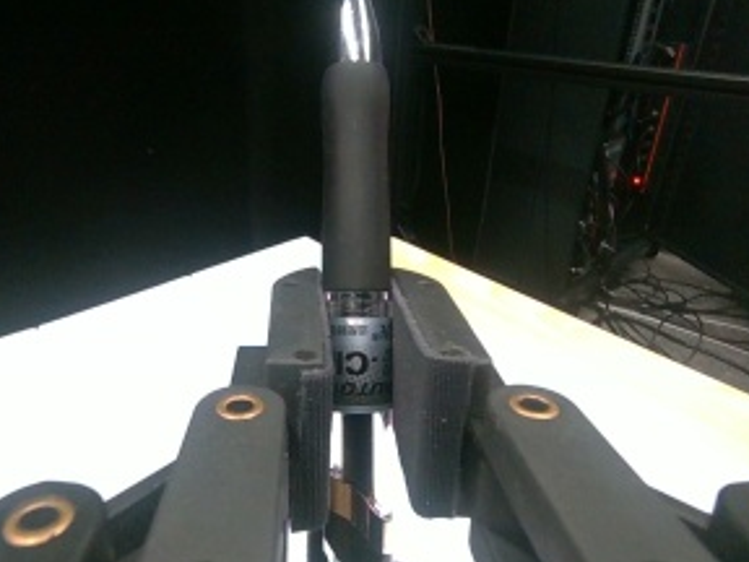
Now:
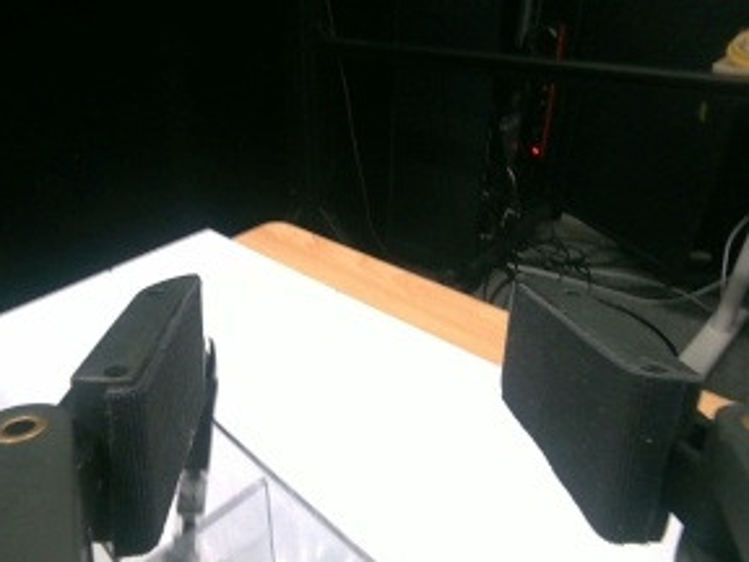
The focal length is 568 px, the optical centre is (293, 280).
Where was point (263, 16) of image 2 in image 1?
hidden
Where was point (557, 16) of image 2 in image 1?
[676, 35]
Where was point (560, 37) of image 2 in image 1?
[678, 57]
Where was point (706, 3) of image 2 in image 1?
out of view
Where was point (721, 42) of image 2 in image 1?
out of view
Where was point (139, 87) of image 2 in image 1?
[224, 80]
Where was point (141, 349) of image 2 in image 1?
on the gripper
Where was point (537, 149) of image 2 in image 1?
[638, 179]
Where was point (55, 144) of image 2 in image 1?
[133, 134]
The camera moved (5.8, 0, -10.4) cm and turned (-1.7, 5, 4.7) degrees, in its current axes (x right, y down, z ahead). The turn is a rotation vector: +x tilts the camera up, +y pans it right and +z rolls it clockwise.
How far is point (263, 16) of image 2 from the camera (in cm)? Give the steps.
Match in image 1: hidden, so can't triangulate
Depth ≈ 132.6 cm
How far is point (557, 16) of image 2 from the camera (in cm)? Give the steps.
Match in image 1: (676, 35)
Lens distortion: small
Without the rotation = (676, 35) rotated by (1.7, -5, -4.7) degrees = (592, 0)
Shift in x = 592 - 557 = 35 px
Pixels from centre = 592 - 293 = 299 px
Depth = (focal length · move right - pixels from centre · move ahead) / shift = (568 · 5.8 - 299 · (-10.4)) / 35 = (3294.4 - (-3109.6)) / 35 = 6404 / 35 = 183.0 cm
